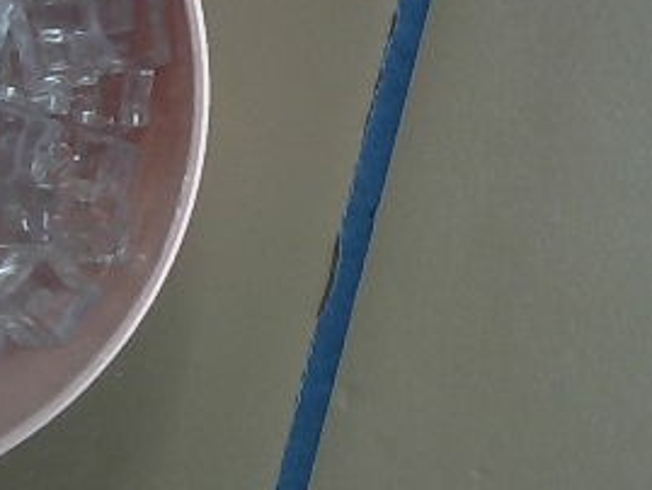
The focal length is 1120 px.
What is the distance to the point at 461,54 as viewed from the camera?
34.9 cm

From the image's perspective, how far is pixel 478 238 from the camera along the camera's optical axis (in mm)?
358

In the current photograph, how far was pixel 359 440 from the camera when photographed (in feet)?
1.207

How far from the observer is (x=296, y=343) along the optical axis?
36.4cm

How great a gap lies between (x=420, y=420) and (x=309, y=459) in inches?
1.49

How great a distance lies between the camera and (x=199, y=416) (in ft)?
1.206

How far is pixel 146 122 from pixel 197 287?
0.070 m

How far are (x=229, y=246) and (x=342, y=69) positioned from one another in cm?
6.7

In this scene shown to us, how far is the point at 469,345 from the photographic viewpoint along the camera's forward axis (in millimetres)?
363

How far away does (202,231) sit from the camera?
359mm

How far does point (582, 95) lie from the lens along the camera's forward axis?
0.351 m

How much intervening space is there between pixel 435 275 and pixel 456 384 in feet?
0.118

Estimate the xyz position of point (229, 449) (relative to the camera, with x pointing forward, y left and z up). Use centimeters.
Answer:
(36.9, 3.1, -6.5)

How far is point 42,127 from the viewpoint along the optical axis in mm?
307

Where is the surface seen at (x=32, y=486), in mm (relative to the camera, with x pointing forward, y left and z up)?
(372, 93, -76)

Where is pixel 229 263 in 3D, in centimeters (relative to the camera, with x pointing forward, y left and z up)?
(36.0, 3.1, -0.6)

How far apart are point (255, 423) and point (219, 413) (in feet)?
0.039

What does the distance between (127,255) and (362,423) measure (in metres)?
0.104
